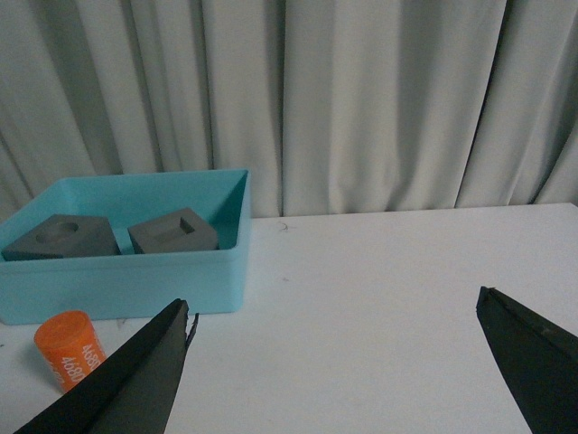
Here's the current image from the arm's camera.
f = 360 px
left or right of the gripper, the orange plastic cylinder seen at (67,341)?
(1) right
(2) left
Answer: 2
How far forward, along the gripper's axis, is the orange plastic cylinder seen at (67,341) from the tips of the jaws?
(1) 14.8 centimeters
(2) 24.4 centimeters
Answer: 1
